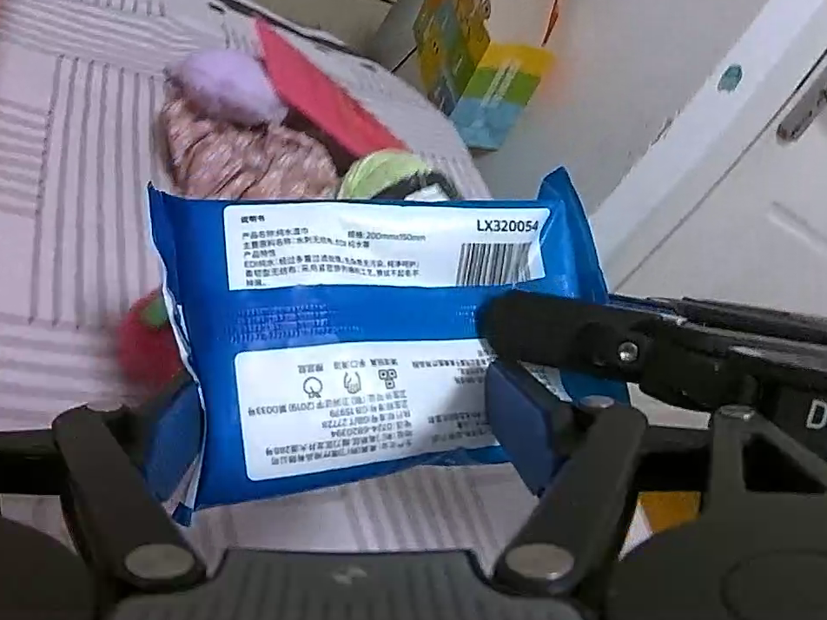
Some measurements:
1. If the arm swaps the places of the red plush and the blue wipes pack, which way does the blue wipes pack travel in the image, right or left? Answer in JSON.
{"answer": "left"}
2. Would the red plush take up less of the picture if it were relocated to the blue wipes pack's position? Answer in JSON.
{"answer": "no"}
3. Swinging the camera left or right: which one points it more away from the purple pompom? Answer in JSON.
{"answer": "right"}
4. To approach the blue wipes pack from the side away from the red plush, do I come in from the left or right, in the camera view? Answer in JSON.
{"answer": "right"}
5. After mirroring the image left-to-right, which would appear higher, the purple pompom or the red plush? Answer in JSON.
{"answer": "the purple pompom"}
